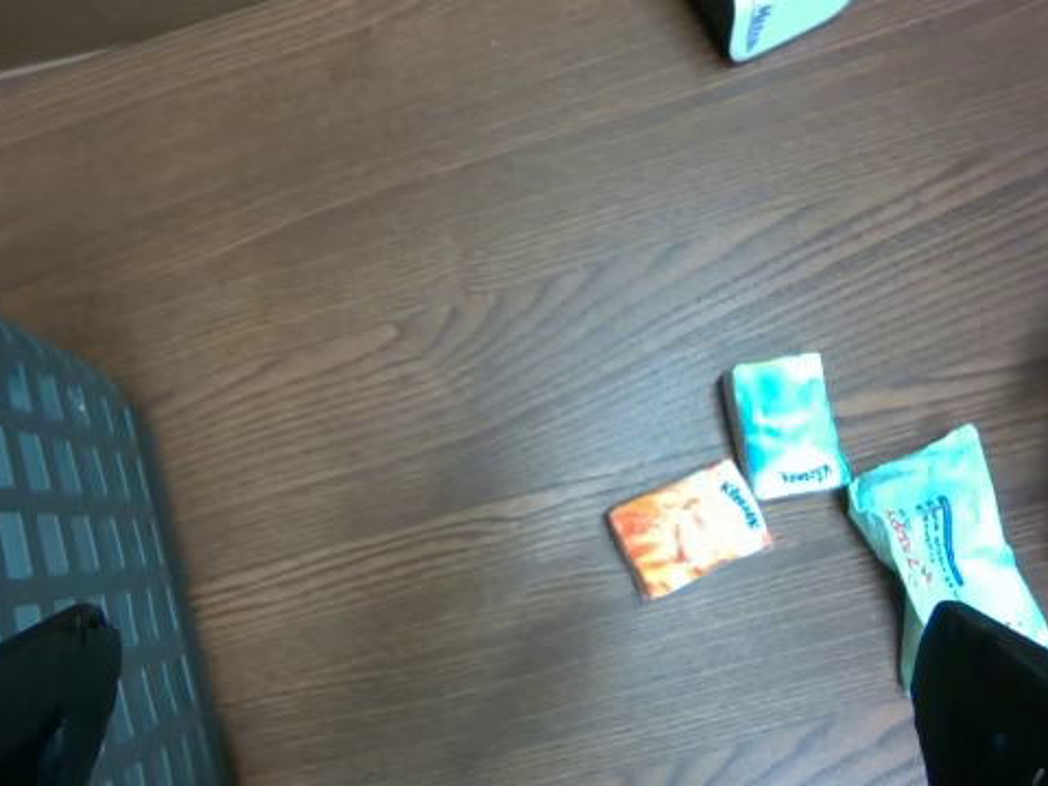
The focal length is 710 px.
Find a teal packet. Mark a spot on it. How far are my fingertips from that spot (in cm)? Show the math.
Where the fingertips would meet: pixel (486, 646), depth ≈ 9.5 cm
Teal packet: pixel (776, 391), depth ≈ 38.4 cm
Ahead = object depth - fingertip depth = 38.4 - 9.5 = 28.9 cm
Right of the fingertips ≈ 15.4 cm
Down from the fingertips ≈ -3.5 cm
Straight-line distance = √(ahead² + right² + down²) = √(28.9² + 15.4² + (-3.5)²) = 32.9 cm
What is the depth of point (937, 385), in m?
0.405
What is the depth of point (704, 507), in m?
0.378
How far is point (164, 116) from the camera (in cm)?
48.5
